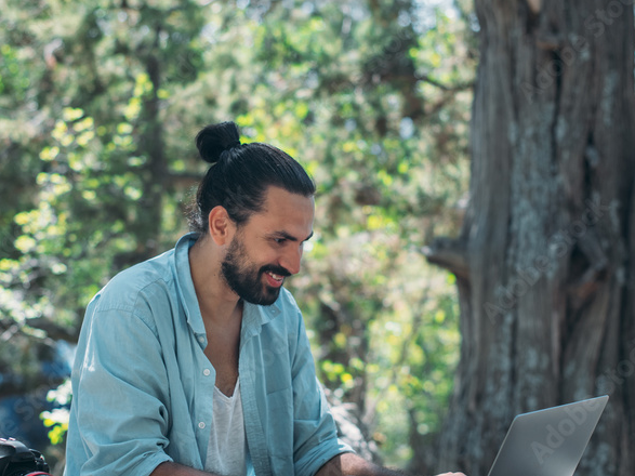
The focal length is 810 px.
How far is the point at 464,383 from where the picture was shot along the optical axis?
15.1 ft

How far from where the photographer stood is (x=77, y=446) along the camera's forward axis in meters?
2.17

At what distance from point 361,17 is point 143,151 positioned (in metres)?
3.65

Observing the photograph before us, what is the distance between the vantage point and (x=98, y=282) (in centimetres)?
665

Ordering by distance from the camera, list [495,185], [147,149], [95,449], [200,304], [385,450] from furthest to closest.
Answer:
[385,450], [147,149], [495,185], [200,304], [95,449]

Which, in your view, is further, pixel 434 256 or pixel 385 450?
pixel 385 450

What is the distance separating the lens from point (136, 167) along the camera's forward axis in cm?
733

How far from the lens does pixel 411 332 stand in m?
8.64

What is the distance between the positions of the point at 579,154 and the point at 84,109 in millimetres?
4804

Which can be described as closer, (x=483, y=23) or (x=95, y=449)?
(x=95, y=449)

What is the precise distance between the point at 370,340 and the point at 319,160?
7.05 feet

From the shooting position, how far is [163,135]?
300 inches

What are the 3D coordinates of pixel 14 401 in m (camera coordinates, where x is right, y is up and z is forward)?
(-3.40, -1.84, 8.93)

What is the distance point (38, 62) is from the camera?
8059mm

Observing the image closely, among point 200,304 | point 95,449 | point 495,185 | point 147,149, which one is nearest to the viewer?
point 95,449

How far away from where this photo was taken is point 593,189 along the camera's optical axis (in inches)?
171

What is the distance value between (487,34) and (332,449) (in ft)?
10.0

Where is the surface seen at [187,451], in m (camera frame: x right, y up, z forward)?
(-0.35, -0.57, 2.15)

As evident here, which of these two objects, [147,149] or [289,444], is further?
[147,149]

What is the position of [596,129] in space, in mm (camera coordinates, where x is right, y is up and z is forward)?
(1491, 581, 4392)

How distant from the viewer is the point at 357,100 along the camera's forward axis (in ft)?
24.2

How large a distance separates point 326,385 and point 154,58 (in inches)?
138

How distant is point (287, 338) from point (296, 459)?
372 millimetres
